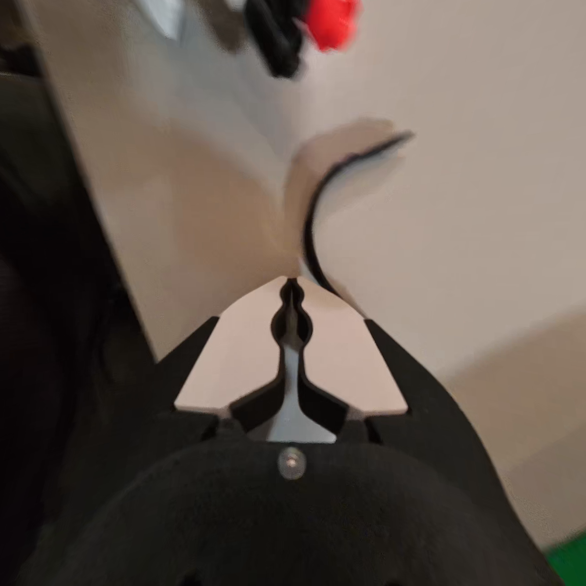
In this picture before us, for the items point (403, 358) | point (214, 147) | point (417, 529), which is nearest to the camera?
point (417, 529)

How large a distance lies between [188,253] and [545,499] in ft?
0.907

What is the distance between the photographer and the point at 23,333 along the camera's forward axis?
0.549 feet

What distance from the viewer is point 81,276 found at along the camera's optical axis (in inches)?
8.64

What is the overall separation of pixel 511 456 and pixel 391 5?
287mm

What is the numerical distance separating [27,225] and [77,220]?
32 millimetres

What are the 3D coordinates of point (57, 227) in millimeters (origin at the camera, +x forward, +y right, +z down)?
(213, -204, -57)

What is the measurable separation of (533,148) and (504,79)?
0.045m

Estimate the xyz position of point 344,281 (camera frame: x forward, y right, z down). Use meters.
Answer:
(0.150, 0.032, -0.007)

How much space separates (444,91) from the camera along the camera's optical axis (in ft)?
0.485

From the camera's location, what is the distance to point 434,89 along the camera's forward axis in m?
0.148

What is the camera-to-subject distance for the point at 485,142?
150 millimetres

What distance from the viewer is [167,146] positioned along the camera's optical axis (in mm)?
143

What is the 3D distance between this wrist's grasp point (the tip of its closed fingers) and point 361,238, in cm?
5.0

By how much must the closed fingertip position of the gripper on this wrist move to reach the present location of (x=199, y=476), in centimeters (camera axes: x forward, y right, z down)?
(-9.8, -1.8, 4.3)

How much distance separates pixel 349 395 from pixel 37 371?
0.746 feet

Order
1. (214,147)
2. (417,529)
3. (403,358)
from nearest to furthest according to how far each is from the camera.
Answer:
(417,529), (403,358), (214,147)

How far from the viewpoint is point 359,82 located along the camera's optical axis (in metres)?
0.146

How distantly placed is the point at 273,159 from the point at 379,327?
0.115 metres

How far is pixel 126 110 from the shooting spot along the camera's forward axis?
0.464ft

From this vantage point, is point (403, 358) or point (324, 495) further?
point (403, 358)

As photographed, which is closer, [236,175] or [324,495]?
[324,495]

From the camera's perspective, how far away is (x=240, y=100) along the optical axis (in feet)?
0.472

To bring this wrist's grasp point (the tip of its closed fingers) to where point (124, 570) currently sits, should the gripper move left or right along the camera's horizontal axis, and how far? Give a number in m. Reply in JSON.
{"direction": "left", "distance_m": 0.025}

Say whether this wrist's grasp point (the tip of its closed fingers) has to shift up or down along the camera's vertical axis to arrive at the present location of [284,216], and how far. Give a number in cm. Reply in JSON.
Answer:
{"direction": "up", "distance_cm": 3.9}

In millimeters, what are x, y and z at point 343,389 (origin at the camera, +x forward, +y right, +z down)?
(70, 14, 28)

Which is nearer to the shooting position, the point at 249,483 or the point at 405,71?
the point at 249,483
